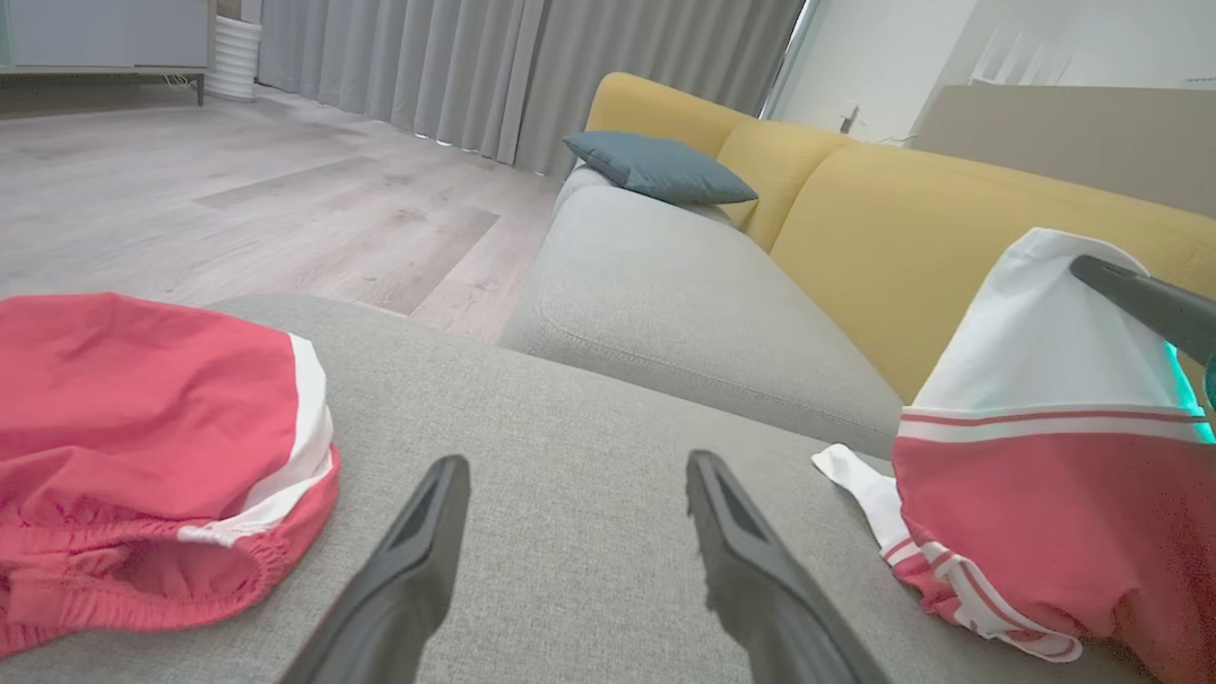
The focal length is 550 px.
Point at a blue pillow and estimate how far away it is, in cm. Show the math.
Location: (658, 165)
Edge pixels: (566, 136), (755, 199)
Size in the image = sqrt((755 - 566)^2 + (199 - 136)^2) = 199 px
Real size ≈ 64.4 cm
Depth = focal length * real size / size in the image = 550 * 64.4 / 199 = 178.0 cm
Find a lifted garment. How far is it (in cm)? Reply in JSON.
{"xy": [1049, 500], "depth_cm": 27.1}
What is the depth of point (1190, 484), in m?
0.247
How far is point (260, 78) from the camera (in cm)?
333.5
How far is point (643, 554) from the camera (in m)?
0.289
